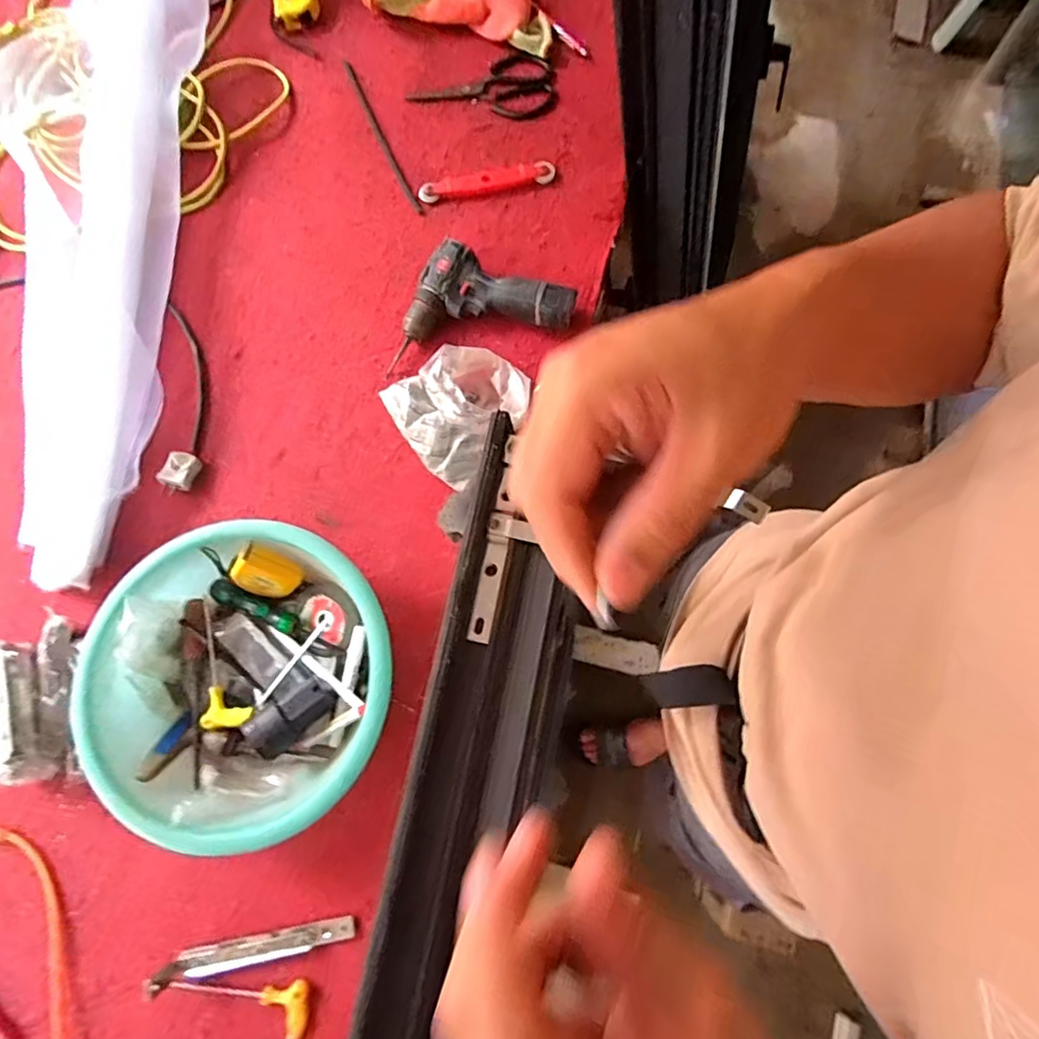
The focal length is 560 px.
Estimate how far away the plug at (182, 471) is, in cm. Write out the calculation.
Edges: (190, 452), (169, 489)
True size ≈ 5.3 cm
Size in the image = sqrt((190 - 169)^2 + (489 - 452)^2) = 43 px
Depth = focal length * true size / size in the image = 560 * 5.3 / 43 = 69.0 cm
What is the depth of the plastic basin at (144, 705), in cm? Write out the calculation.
Edges: (234, 519), (234, 856)
True size ≈ 36.8 cm
Size in the image = 856 - 519 = 337 px
Depth = focal length * true size / size in the image = 560 * 36.8 / 337 = 61.2 cm
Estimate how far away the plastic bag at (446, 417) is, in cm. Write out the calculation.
Edges: (508, 361), (422, 464)
True size ≈ 16.6 cm
Size in the image = sqrt((508 - 422)^2 + (464 - 361)^2) = 134 px
Depth = focal length * true size / size in the image = 560 * 16.6 / 134 = 69.4 cm
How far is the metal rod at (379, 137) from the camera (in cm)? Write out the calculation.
Edges: (344, 61), (419, 214)
True size ≈ 26.0 cm
Size in the image = sqrt((419 - 344)^2 + (214 - 61)^2) = 170 px
Depth = focal length * true size / size in the image = 560 * 26.0 / 170 = 85.6 cm
